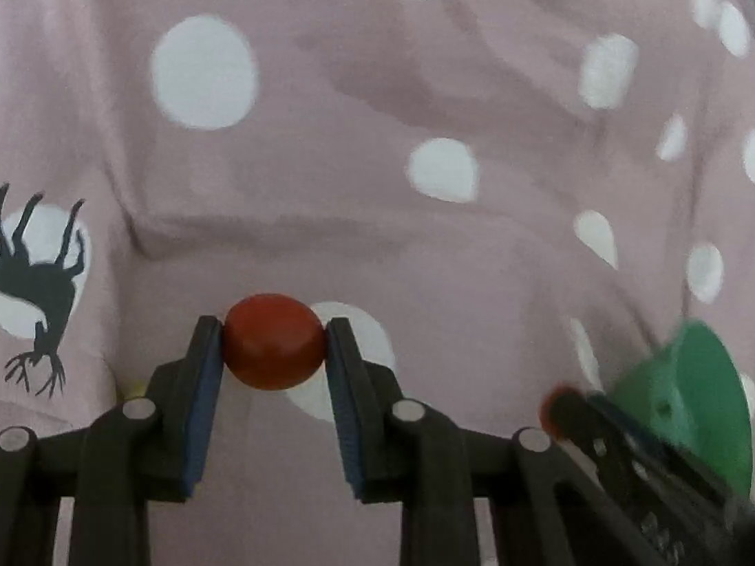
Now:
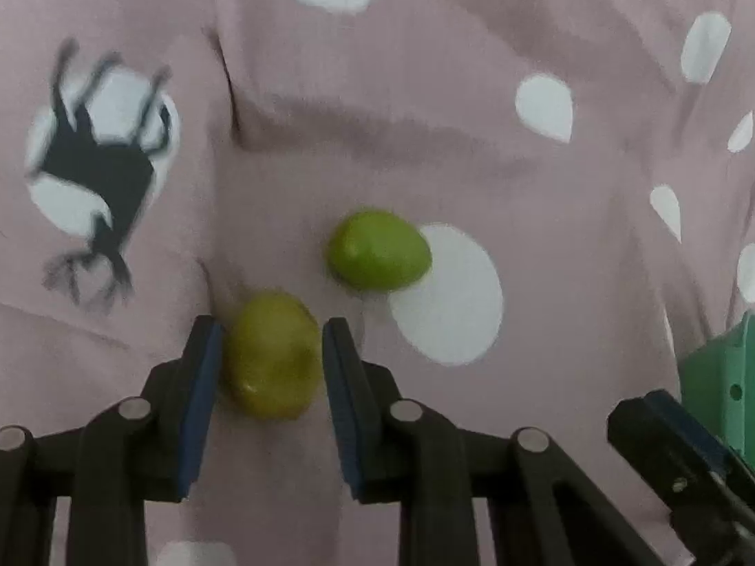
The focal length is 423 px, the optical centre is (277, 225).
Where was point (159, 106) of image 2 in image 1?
[75, 233]
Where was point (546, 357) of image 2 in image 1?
[446, 405]
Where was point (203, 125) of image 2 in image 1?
[106, 248]
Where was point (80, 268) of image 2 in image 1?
[28, 364]
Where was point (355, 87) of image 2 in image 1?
[236, 195]
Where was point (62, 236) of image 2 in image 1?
[13, 340]
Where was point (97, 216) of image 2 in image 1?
[38, 324]
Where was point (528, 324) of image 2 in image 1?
[425, 378]
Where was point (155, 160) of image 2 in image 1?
[75, 278]
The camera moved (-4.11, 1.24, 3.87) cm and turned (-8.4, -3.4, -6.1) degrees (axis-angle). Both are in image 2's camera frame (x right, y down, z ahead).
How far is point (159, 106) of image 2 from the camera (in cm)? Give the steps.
Match in image 1: (75, 233)
Lens distortion: too large to triangulate
Estimated depth ≈ 16.5 cm
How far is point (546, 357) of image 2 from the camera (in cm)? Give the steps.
Match in image 1: (446, 405)
Lens distortion: too large to triangulate
Estimated depth ≈ 18.2 cm
